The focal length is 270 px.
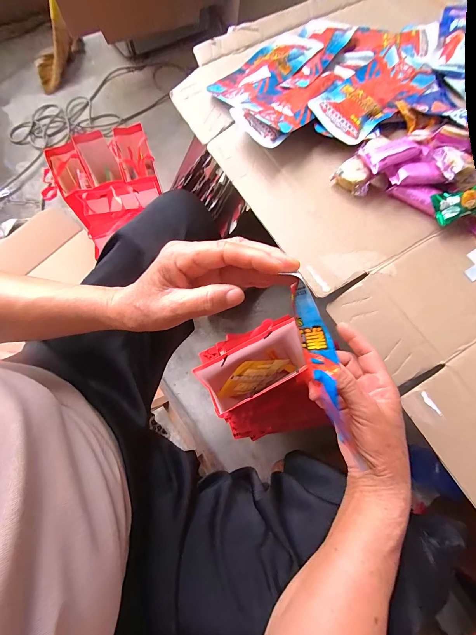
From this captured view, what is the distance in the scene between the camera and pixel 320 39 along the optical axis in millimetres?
469

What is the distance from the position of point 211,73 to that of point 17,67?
4.226 ft

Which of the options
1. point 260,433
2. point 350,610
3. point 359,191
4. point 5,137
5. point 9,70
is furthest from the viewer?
point 9,70

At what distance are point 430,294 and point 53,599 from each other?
457mm

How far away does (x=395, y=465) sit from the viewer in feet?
0.78

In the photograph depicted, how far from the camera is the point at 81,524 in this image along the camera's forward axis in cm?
20.4

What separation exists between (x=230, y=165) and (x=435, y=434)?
470 mm

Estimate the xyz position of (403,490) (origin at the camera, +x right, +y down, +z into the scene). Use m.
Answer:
(0.143, 0.149, 0.234)

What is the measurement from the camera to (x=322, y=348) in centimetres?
22.4

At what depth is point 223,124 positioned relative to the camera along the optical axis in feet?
1.50

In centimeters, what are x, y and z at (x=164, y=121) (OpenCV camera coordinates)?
(-29.3, -77.4, 107.3)

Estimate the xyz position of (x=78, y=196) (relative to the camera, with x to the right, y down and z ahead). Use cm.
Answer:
(-39.1, -29.5, 66.4)

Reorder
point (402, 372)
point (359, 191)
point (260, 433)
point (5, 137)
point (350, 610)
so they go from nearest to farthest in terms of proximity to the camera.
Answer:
1. point (350, 610)
2. point (402, 372)
3. point (359, 191)
4. point (260, 433)
5. point (5, 137)

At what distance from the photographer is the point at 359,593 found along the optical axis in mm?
209

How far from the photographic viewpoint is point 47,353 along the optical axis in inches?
13.98

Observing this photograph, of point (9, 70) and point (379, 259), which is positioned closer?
point (379, 259)

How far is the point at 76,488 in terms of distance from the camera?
21.7cm

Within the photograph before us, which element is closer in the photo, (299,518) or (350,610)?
(350,610)

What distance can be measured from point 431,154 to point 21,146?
135.1 cm

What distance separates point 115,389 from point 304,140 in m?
0.46

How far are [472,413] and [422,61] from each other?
0.56 m

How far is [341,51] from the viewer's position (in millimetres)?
476
